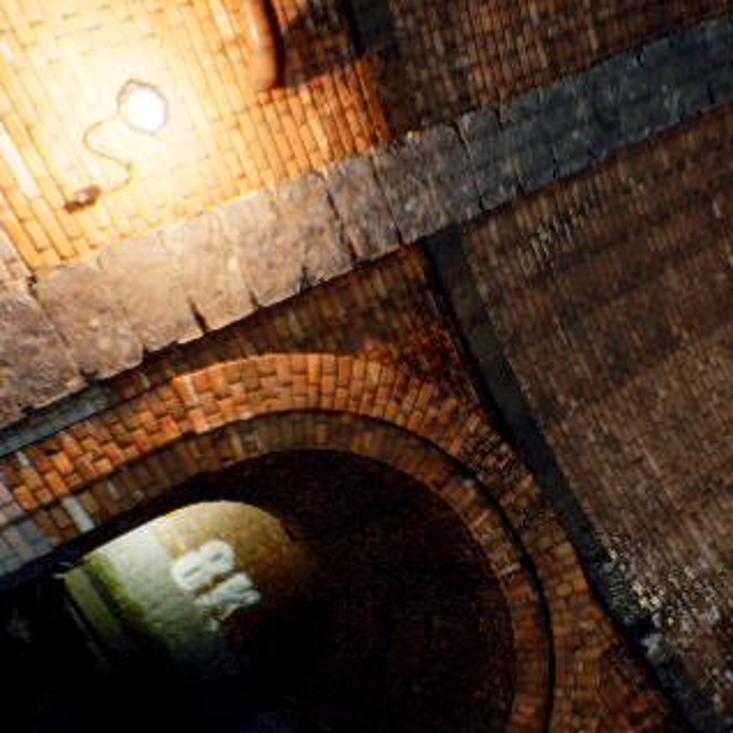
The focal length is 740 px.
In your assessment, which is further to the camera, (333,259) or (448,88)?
(448,88)

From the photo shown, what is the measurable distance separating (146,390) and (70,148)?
144cm

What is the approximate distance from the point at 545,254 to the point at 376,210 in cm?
165

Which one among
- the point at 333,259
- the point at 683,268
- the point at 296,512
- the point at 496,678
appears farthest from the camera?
the point at 296,512

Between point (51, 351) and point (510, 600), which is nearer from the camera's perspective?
point (51, 351)

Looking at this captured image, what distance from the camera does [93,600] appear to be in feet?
60.7

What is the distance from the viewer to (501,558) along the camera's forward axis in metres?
5.90

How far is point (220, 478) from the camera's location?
5.89 m

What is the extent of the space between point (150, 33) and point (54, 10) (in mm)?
495

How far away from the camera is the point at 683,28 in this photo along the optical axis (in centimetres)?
688

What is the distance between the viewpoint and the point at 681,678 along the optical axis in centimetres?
559

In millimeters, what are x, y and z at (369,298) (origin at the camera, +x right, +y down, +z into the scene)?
(72, -468, 5846)

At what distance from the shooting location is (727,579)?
616 centimetres

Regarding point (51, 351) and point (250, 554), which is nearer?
point (51, 351)

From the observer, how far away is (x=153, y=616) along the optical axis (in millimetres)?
19111

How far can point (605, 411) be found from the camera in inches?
254

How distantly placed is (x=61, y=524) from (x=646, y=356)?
4.98 metres

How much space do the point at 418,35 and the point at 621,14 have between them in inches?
78.7

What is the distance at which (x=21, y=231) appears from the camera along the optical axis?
4.94 metres

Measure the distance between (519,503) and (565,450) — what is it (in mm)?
724

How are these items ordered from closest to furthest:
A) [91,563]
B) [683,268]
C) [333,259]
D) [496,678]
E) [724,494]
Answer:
[333,259]
[496,678]
[724,494]
[683,268]
[91,563]

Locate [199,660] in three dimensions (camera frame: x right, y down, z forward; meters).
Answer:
(-4.25, 7.65, 19.01)

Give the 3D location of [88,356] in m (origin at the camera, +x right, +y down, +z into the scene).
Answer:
(-1.63, 0.00, 4.94)
